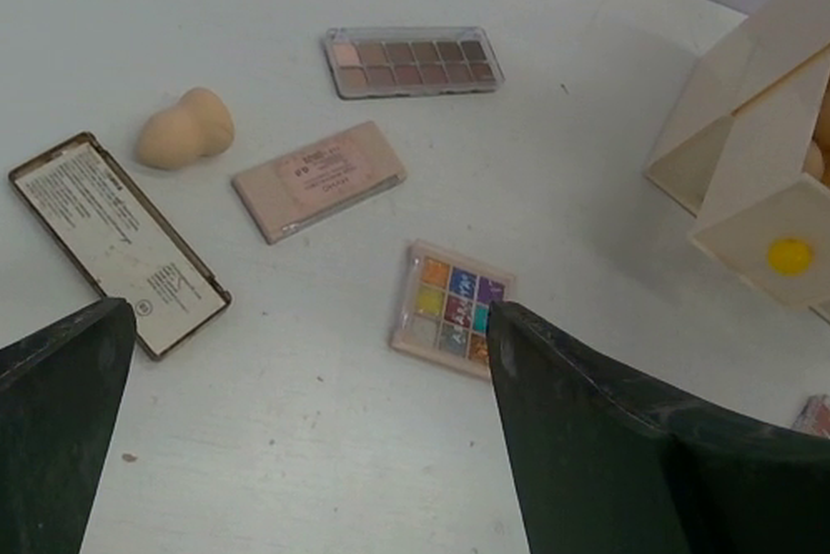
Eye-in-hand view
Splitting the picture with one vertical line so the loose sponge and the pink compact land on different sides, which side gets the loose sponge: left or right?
Left.
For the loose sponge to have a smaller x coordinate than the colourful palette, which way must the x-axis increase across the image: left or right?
Right.
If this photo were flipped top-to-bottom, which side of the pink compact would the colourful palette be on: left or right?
Right.
